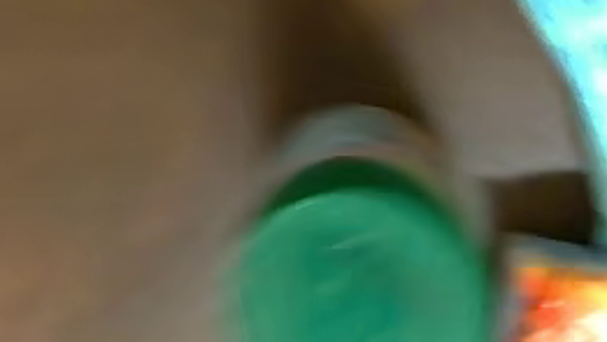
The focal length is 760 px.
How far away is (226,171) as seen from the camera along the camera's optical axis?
0.908 ft

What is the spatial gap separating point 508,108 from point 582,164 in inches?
1.20

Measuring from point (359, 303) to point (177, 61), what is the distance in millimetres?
116

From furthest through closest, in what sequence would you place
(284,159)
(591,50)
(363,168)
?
(284,159)
(591,50)
(363,168)

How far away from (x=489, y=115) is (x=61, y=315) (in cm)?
18.4

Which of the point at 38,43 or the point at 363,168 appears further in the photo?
the point at 38,43

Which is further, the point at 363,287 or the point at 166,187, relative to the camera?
the point at 166,187

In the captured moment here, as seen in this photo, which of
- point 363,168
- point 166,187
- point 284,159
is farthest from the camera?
point 166,187

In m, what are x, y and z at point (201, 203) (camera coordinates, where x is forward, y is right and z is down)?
(0.282, -0.039, 0.012)

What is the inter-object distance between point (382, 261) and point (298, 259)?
0.067ft

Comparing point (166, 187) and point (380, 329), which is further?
point (166, 187)

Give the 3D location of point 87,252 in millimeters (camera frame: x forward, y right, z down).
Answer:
(295, -85, 32)

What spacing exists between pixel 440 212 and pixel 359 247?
0.02 metres

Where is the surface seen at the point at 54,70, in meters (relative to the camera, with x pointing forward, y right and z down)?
(0.271, -0.093, -0.037)

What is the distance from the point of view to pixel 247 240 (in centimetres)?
19.4

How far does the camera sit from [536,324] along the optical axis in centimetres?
25.1

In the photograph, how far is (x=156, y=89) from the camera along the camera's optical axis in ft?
0.88

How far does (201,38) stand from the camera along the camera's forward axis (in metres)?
0.26

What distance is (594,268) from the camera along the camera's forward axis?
0.24 metres

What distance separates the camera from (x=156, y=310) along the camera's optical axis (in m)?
0.30

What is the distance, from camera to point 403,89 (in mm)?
260

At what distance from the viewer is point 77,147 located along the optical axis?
0.921 feet

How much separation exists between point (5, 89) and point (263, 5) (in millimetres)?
105
